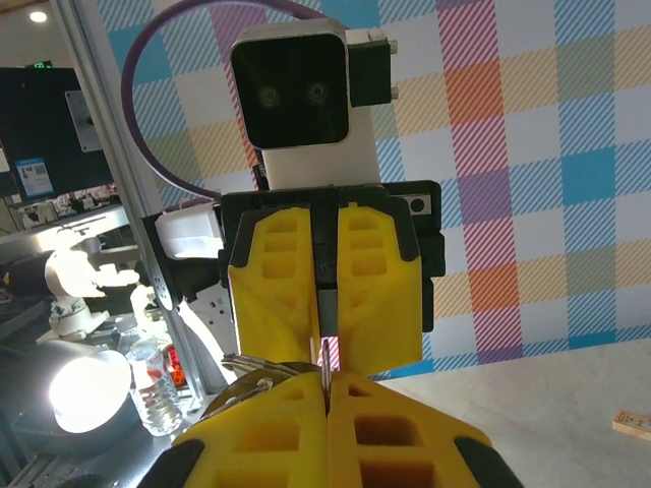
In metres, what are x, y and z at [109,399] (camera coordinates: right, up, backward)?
(-0.344, -0.250, -0.645)

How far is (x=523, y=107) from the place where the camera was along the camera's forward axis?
0.646 meters

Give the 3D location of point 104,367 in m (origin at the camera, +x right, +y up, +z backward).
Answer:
(-0.348, -0.196, -0.637)

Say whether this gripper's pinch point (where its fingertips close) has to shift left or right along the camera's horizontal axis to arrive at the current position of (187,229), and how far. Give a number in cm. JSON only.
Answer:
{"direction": "left", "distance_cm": 13.7}

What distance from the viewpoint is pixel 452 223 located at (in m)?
0.708

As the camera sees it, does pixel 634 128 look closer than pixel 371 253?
No

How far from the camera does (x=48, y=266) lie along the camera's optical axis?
3.216 feet

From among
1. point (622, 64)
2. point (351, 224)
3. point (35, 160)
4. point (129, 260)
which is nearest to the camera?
point (351, 224)

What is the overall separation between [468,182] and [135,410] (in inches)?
28.46

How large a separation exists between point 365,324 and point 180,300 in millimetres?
427

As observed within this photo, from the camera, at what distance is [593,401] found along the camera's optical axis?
0.590 m

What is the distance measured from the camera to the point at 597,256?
2.356ft

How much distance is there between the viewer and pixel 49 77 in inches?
29.25

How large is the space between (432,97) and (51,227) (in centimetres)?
81.7

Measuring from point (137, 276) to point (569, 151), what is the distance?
1112mm

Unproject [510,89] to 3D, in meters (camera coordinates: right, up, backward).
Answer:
(0.305, 0.251, -0.639)

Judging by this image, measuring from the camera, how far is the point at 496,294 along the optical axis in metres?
0.747

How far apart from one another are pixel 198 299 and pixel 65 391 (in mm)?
296

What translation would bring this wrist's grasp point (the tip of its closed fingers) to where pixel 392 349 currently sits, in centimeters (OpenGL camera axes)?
(1.8, 0.7, -1.7)

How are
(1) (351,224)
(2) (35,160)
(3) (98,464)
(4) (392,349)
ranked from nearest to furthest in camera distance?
(4) (392,349) < (1) (351,224) < (3) (98,464) < (2) (35,160)

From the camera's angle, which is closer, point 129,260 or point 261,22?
point 261,22

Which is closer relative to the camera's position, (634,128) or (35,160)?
(634,128)

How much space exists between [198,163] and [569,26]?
0.634 meters

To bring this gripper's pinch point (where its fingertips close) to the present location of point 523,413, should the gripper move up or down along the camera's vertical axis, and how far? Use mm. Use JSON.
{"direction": "down", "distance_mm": 218}

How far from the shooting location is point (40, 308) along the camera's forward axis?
125.7cm

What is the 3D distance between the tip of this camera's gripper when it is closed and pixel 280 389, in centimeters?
1.6

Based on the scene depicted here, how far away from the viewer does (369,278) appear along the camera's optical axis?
4.54 inches
